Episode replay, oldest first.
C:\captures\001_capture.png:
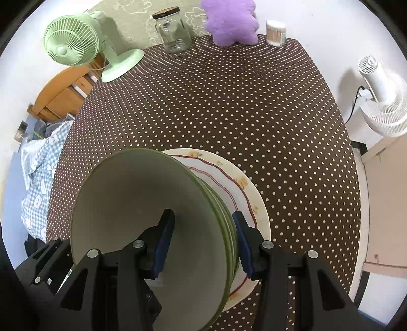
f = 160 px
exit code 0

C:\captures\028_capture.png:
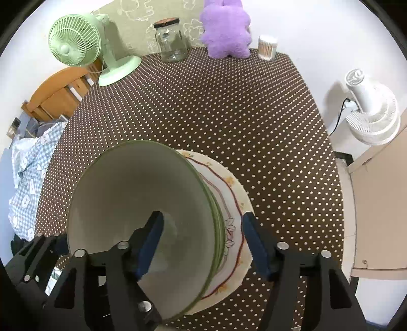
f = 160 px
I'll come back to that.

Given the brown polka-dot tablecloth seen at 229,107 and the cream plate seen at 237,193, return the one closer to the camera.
The cream plate.
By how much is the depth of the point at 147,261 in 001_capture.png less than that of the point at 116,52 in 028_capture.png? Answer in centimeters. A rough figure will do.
33 cm.
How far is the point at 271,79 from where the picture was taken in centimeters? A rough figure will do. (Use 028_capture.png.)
30 cm.
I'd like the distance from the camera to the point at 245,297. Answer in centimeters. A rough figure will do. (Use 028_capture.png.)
15 cm.
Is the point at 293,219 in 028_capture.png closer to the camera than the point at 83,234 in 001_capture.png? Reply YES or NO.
NO.
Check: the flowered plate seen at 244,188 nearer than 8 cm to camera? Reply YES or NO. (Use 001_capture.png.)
NO.
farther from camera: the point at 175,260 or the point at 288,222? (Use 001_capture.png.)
The point at 288,222.
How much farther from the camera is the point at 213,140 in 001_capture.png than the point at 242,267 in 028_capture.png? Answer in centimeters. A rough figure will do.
9 cm.
